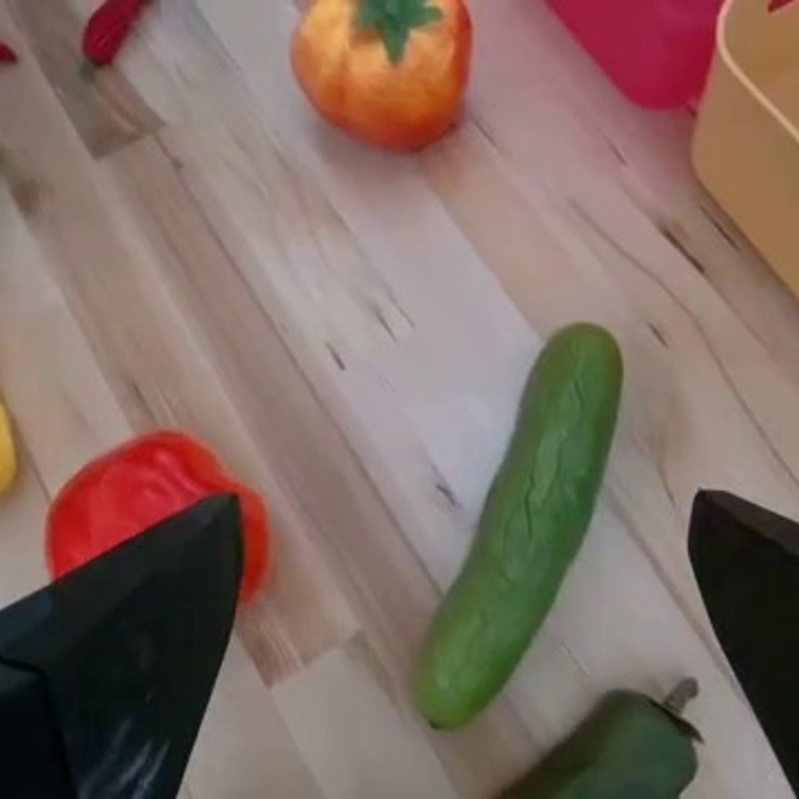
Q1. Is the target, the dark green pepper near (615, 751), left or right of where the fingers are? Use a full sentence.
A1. In this image, the dark green pepper near (615, 751) sits on the gripper's right.

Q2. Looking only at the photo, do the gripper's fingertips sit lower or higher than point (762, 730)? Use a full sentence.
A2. In the photo, the gripper's fingertips appear higher than point (762, 730).

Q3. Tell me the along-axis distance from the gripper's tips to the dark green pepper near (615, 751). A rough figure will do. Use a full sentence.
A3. Ignoring sideways offset, the dark green pepper near (615, 751) is ahead of the fingertips along the gripper's axis by 9 centimeters.

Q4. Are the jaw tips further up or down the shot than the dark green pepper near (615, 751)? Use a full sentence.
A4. The jaw tips are further up in the shot.

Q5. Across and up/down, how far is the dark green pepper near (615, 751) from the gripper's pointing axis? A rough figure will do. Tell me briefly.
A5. Move 6 centimeters right and 14 centimeters down.

